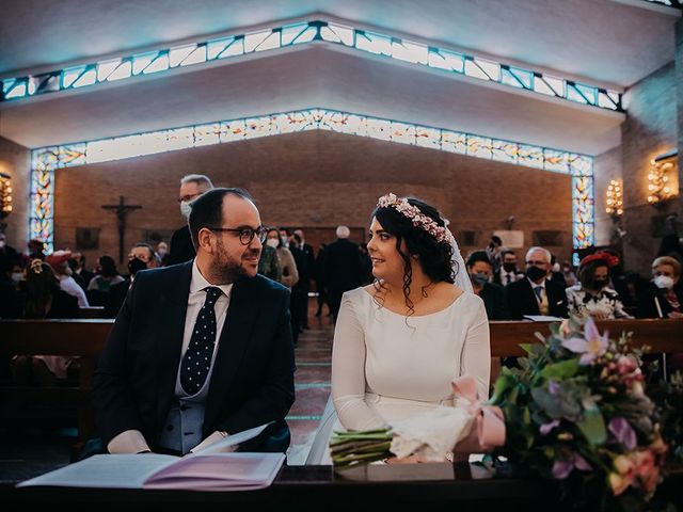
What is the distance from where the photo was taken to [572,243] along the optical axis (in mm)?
15523

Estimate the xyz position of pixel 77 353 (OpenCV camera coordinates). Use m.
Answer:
(-1.54, 0.57, 3.11)

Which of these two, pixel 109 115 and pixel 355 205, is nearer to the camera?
pixel 109 115

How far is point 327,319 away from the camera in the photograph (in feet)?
37.7

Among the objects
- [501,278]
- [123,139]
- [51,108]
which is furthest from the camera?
[123,139]

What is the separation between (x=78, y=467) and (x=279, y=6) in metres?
11.0

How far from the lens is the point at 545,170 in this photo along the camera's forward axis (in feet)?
51.4

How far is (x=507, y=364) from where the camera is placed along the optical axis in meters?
4.34

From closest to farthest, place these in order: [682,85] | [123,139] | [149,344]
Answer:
[149,344] → [682,85] → [123,139]

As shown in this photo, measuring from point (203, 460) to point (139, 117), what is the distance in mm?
13961

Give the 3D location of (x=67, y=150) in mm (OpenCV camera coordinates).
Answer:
(-7665, -2943, 14961)

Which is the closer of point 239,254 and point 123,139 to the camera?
point 239,254

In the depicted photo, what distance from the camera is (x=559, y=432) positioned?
1010 mm

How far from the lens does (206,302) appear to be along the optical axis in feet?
6.88

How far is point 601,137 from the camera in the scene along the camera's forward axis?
13.2 meters

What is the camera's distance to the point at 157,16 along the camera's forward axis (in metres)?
9.74

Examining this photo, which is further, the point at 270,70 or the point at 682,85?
the point at 270,70

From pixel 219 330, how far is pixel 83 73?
11374 mm

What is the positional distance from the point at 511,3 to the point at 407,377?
871cm

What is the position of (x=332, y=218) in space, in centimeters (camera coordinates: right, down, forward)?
(-27, -114, 1605)

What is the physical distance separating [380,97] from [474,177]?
411cm

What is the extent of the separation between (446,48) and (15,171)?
10782mm

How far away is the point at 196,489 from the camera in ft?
3.32
